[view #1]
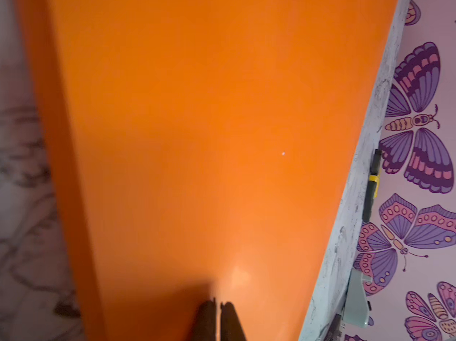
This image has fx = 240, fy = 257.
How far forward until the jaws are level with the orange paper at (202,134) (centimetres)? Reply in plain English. Roughly 0.6 centimetres.
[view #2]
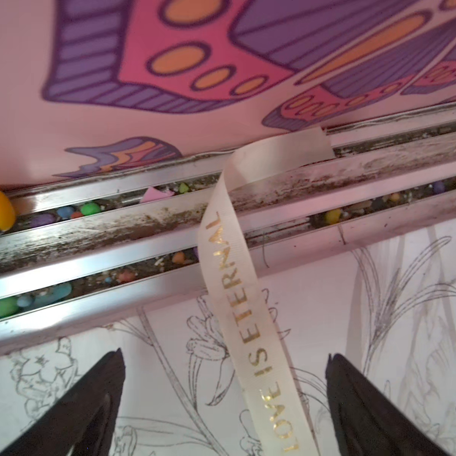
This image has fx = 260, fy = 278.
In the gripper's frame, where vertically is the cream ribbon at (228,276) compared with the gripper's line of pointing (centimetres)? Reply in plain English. Approximately 1.0 centimetres up.
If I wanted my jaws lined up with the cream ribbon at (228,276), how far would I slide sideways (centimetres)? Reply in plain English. Estimate: 0.4 centimetres right.
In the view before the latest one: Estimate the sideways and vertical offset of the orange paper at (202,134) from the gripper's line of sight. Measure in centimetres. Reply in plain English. You'd go 0.3 centimetres left and 6.6 centimetres up.
